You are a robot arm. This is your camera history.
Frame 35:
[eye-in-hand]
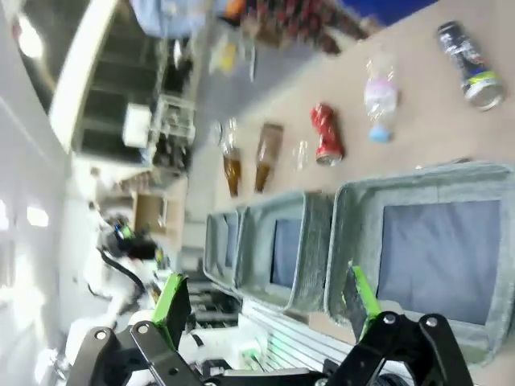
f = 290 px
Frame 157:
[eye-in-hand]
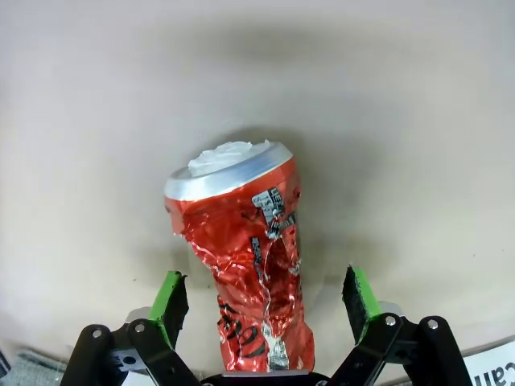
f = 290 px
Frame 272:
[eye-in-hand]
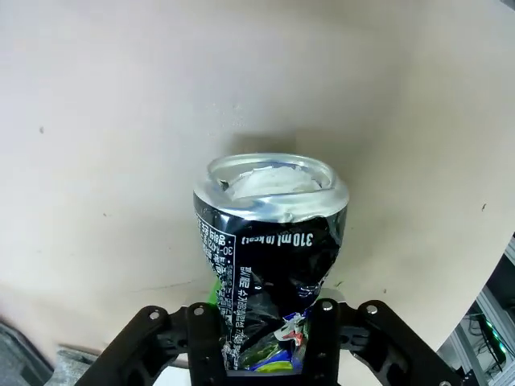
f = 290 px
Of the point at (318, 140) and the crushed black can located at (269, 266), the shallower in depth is the crushed black can located at (269, 266).
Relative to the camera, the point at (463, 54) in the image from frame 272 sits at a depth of 0.10 m.
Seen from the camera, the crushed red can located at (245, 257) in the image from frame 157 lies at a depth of 0.11 m.
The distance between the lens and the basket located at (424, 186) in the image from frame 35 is 0.37 m.
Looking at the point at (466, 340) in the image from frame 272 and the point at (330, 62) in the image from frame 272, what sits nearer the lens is the point at (330, 62) in the image from frame 272.
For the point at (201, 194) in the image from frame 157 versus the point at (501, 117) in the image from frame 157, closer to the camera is the point at (201, 194) in the image from frame 157.
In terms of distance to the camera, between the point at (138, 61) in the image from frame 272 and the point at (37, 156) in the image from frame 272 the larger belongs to the point at (37, 156) in the image from frame 272.
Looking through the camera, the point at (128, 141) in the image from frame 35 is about 4.59 m away.
